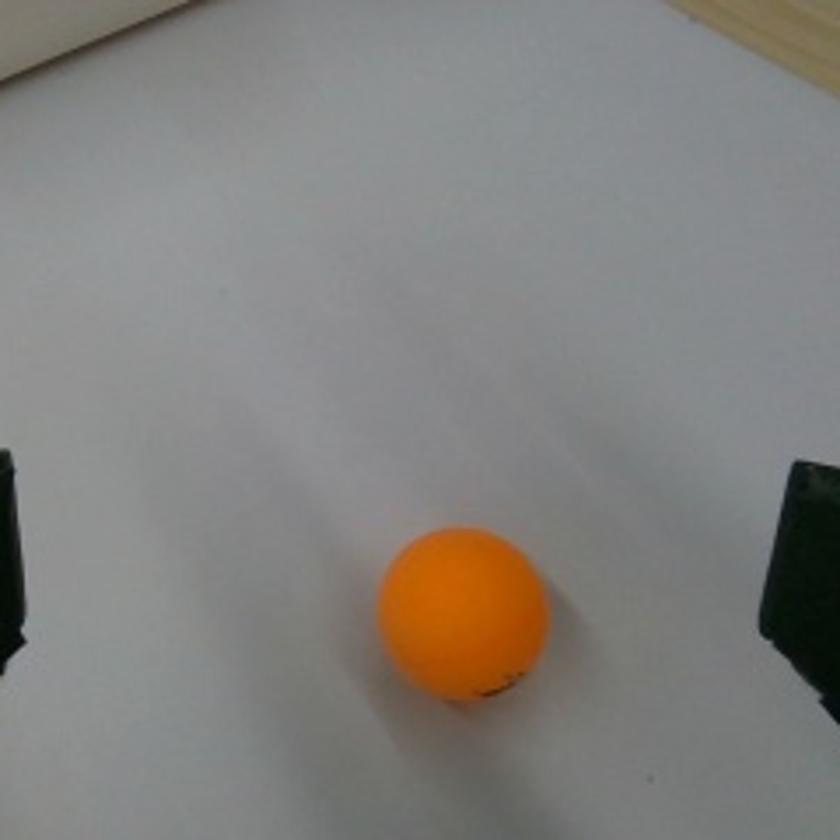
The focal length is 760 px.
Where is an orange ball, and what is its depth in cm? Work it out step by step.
Pixel: (460, 617)
Edges: (424, 535), (502, 692)
Span in pixels = √((502 - 424)² + (692 - 535)²) = 175 px
True span ≈ 3.9 cm
Distance = focal length × true span / span in pixels = 760 × 3.9 / 175 = 16.9 cm
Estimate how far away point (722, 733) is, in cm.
18.5
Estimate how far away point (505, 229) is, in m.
0.273
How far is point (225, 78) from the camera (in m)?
0.324
